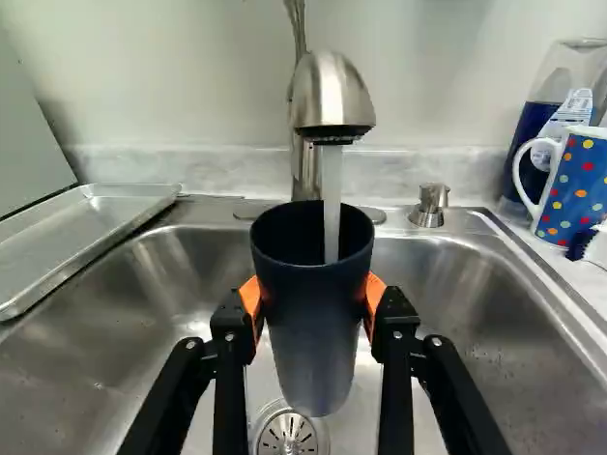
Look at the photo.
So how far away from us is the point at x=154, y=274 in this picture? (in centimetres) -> 38.7 centimeters.
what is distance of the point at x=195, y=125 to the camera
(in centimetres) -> 45.7 centimeters.
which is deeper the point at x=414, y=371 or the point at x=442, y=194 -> The point at x=442, y=194.
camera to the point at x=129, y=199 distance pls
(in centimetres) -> 48.1 centimeters.
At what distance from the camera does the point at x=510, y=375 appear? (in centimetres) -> 24.3 centimeters.
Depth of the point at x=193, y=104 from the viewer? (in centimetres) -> 43.9 centimeters.
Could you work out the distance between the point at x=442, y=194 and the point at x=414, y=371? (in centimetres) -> 29.9 centimeters.
